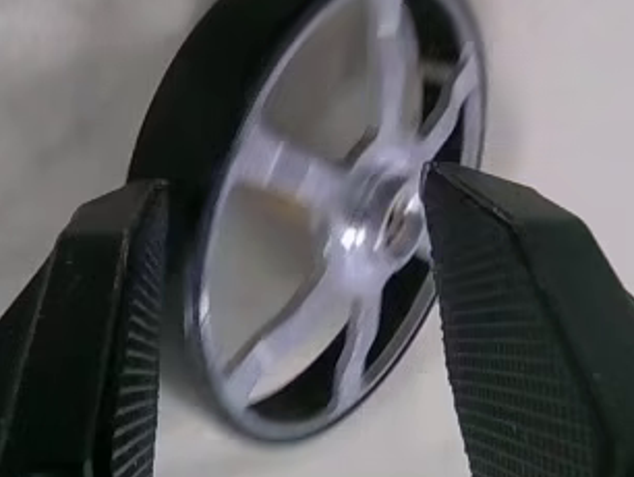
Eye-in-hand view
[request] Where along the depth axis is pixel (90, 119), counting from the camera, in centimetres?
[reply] Somewhere near 12.0 cm.
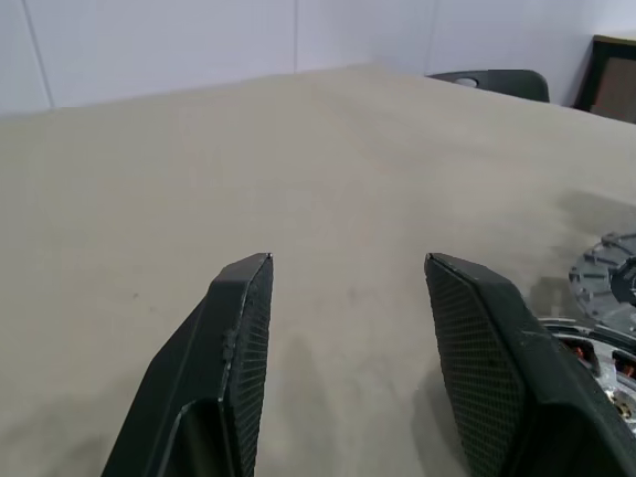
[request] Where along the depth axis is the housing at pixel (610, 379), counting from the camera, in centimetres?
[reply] Somewhere near 16.9 cm.
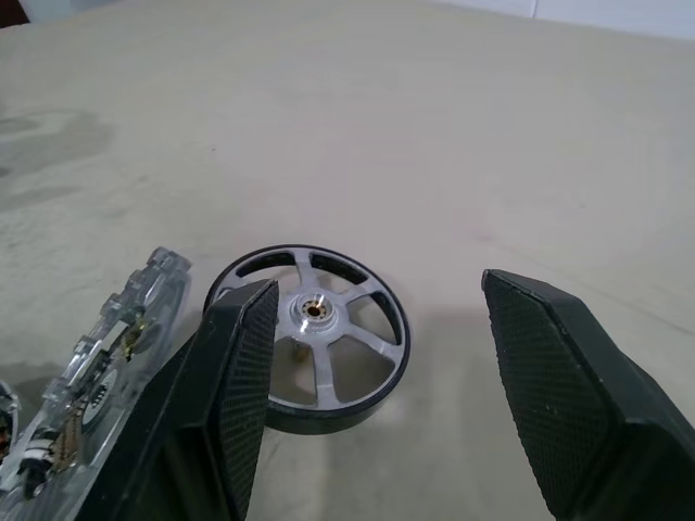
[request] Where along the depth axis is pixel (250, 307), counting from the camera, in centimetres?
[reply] Somewhere near 7.9 cm.
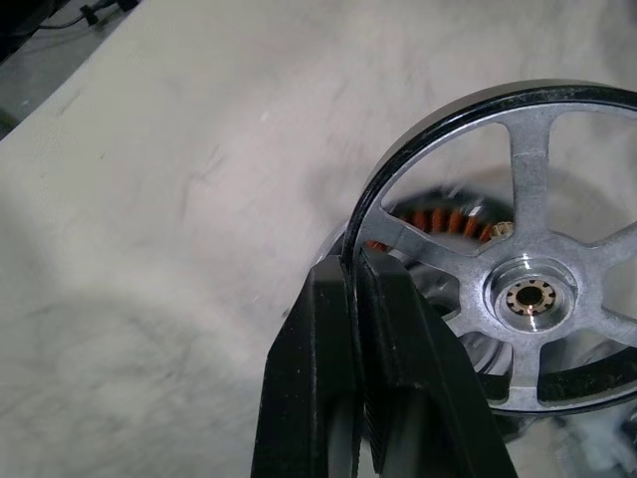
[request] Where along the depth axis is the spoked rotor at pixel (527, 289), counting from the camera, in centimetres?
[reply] Somewhere near 9.3 cm.
